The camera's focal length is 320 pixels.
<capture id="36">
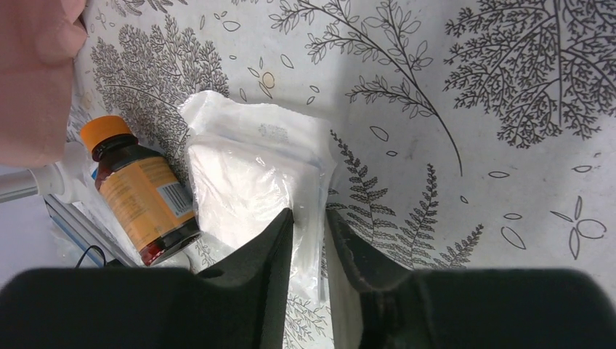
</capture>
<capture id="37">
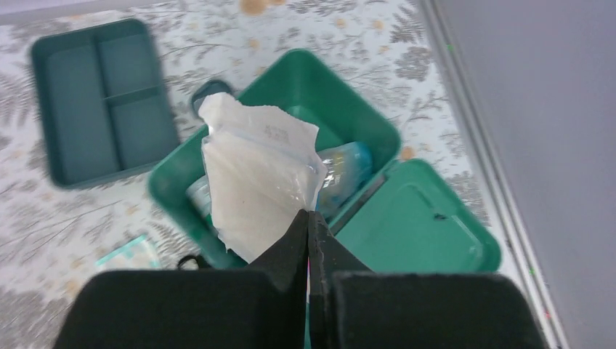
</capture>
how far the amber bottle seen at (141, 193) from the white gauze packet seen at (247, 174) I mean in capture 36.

Straight line: 80 millimetres.

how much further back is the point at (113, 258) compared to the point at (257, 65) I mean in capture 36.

Just about 224 millimetres.

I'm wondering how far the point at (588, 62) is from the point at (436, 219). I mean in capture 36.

My estimate is 65 millimetres.

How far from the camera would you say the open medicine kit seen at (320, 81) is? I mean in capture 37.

It's 355 millimetres away.

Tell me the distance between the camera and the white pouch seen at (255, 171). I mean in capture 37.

Somewhere near 153 millimetres.

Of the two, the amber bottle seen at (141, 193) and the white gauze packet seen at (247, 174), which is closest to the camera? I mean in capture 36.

The white gauze packet sits closer.

